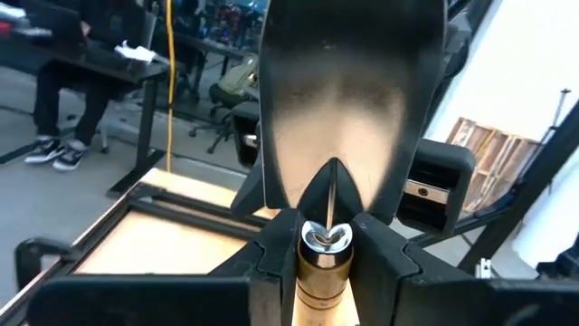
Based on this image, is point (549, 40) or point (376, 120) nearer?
point (376, 120)

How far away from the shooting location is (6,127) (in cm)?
211.6

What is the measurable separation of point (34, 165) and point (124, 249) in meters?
1.92

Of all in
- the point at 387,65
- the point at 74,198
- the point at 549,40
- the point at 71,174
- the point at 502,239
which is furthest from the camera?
the point at 549,40

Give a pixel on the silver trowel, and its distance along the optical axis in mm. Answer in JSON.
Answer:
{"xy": [348, 100], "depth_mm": 92}

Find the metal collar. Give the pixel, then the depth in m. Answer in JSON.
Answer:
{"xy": [327, 244], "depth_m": 0.083}

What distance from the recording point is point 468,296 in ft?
0.13

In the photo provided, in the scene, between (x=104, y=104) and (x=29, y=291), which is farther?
(x=104, y=104)

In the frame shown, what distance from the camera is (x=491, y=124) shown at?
123.61 inches

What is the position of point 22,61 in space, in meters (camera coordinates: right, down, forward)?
(-2.653, -1.027, 2.850)

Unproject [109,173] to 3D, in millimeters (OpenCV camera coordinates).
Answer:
(-1258, 52, 2006)

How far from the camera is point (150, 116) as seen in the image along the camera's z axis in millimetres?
1967

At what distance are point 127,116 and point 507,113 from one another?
379.5 centimetres

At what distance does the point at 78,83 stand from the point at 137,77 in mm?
710

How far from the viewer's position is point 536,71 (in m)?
2.87

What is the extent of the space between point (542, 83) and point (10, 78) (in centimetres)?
524.0

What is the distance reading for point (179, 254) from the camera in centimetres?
51.6

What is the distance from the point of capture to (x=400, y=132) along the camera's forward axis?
95 millimetres

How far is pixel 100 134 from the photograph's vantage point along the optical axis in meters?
2.27
